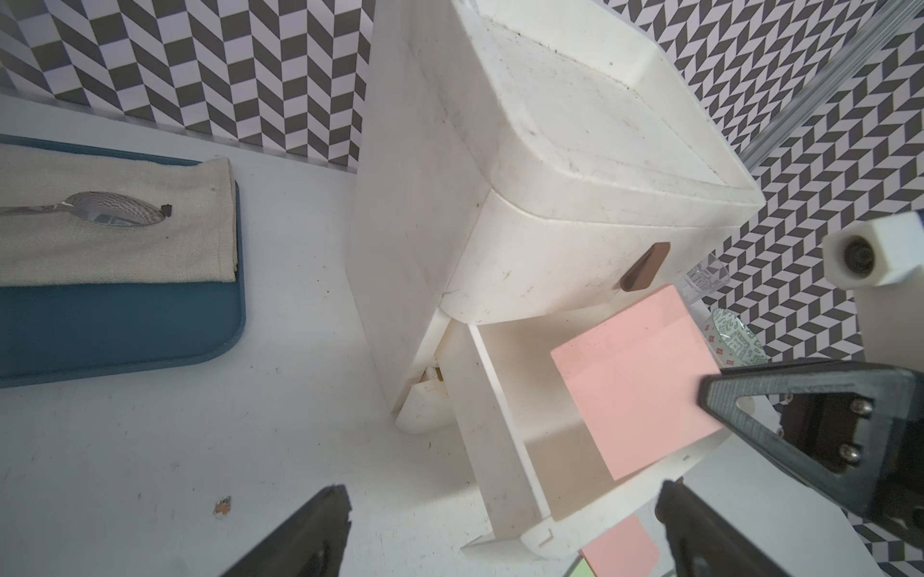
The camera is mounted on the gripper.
Question: How far is it, along the gripper's heading, from the fingertips to the pulled-out bottom drawer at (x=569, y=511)?
(1) 9.3 cm
(2) 2.4 cm
(3) 4.7 cm
(4) 18.4 cm
Answer: (3)

Question: How far to the left or right of where the gripper is pointing is the pulled-out bottom drawer?
(1) 4.2 cm to the left
(2) 4.2 cm to the right
Answer: (2)

Question: To get the pulled-out bottom drawer straight ahead of the gripper, up or down in its camera view?
(1) down
(2) up
Answer: (1)

